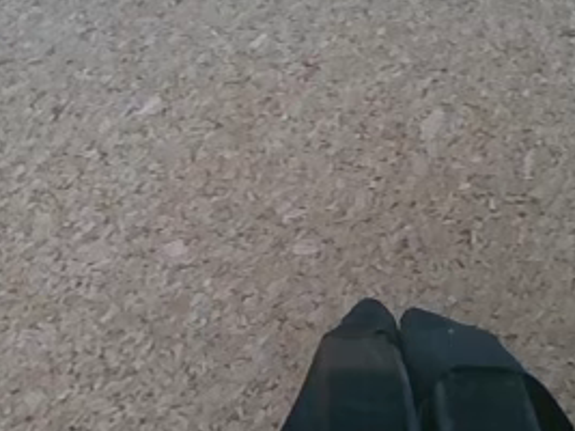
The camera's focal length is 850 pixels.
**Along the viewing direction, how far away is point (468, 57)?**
~6 in.

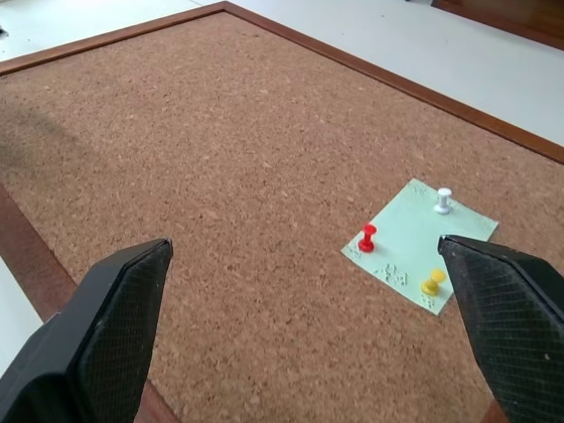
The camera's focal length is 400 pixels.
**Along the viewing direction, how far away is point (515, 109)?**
~12 in.

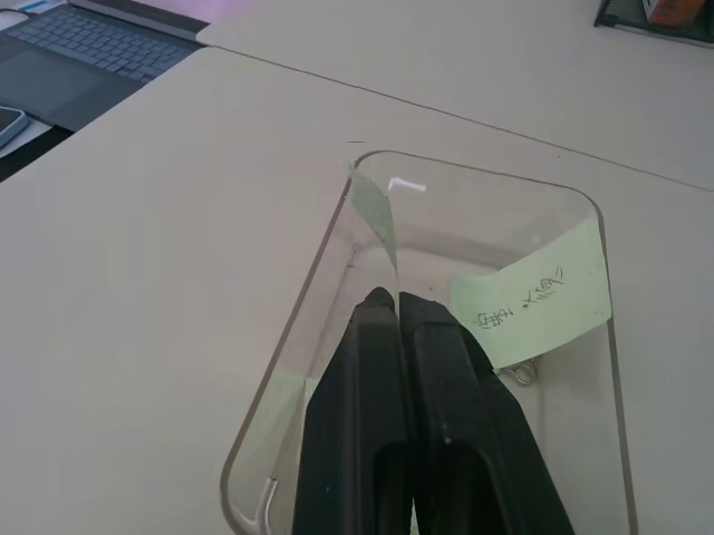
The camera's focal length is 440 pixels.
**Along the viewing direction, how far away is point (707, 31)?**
~16 in.

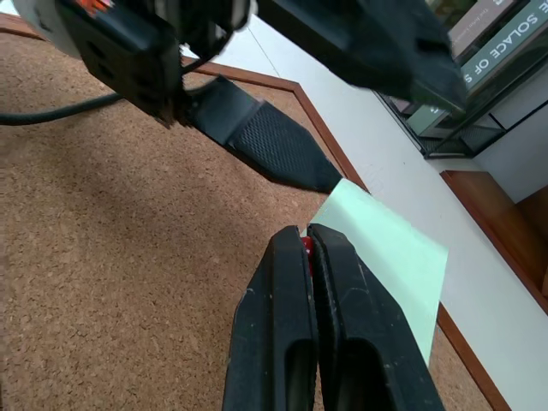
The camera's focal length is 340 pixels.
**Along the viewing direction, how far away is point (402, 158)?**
~17 in.

